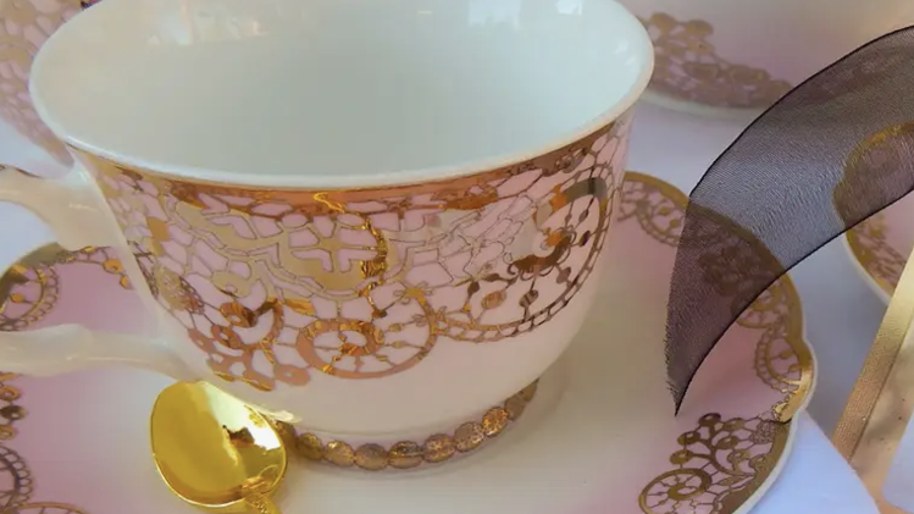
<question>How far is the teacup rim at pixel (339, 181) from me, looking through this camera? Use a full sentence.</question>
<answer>The distance between the lens and the teacup rim at pixel (339, 181) is 24.2 centimeters.</answer>
